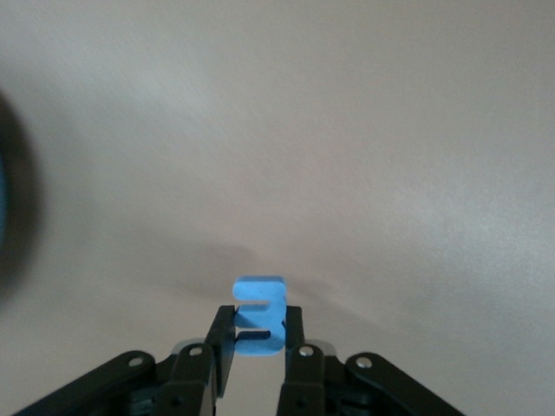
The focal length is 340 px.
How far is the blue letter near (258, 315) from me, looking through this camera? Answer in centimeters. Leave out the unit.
15.1
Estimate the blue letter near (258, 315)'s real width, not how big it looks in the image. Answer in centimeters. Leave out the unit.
2.3
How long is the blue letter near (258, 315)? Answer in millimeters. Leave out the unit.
36
